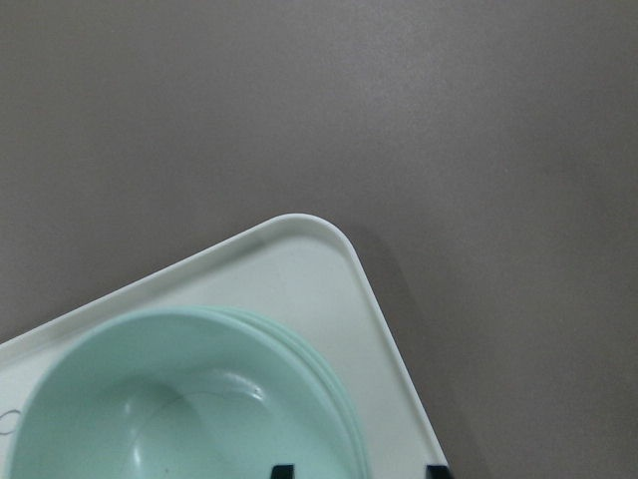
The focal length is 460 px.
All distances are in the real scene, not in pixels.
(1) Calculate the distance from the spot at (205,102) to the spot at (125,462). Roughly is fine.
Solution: 20 centimetres
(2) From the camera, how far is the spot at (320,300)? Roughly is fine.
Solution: 25 centimetres from the camera.
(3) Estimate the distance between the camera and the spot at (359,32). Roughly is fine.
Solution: About 26 centimetres from the camera.
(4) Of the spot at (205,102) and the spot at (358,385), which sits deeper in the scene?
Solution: My answer is the spot at (205,102).
